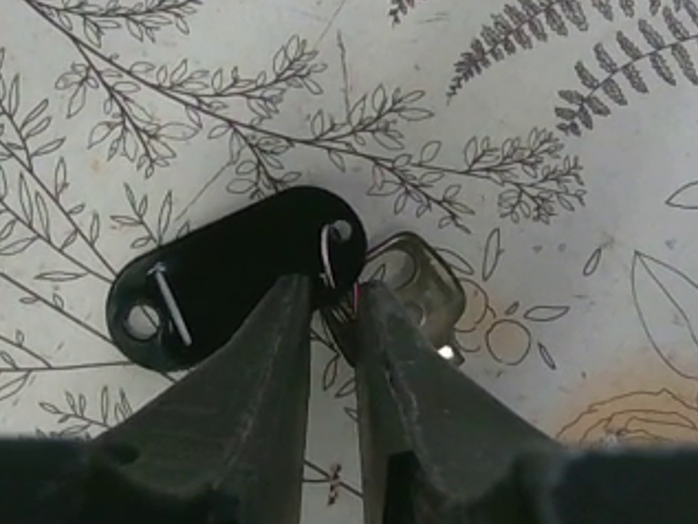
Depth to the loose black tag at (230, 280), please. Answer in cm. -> around 15.1 cm
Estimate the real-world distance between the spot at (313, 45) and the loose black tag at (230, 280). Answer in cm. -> around 4.7 cm
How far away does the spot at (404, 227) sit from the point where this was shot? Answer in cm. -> around 15.9 cm
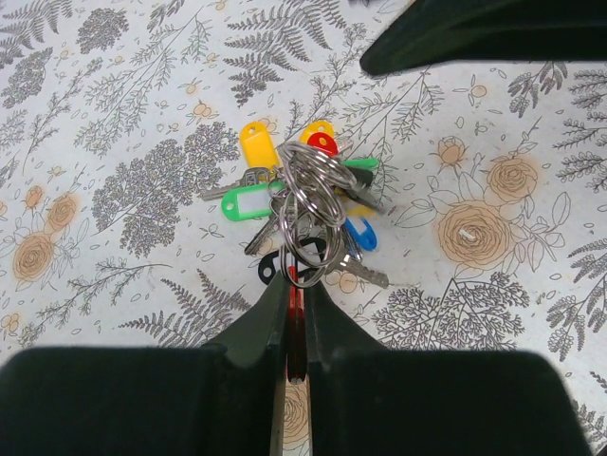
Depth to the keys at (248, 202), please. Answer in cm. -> around 25.0 cm
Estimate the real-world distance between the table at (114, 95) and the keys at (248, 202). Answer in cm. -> around 18.1 cm
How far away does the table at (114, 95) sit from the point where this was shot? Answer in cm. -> around 32.4 cm
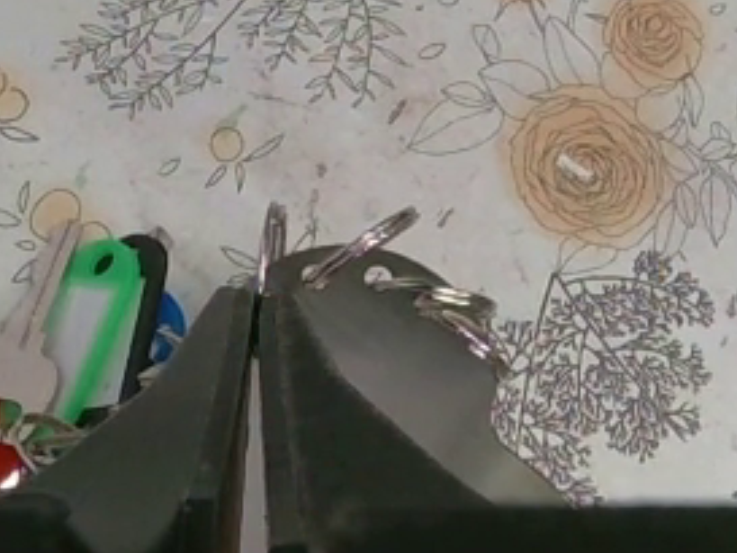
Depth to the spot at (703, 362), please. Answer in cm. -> around 25.6 cm
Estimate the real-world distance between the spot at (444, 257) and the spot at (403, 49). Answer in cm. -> around 5.3 cm
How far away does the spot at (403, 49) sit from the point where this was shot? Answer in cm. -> around 25.8 cm
